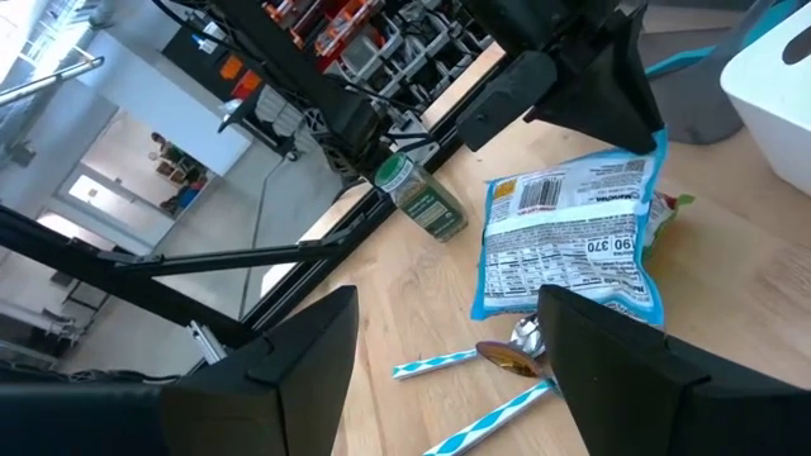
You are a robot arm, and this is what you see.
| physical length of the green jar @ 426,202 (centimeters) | 11 |
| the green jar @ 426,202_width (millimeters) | 48 |
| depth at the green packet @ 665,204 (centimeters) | 28 |
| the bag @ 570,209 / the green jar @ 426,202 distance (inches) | 8 |
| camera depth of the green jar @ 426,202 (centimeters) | 44 |
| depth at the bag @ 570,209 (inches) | 10 |
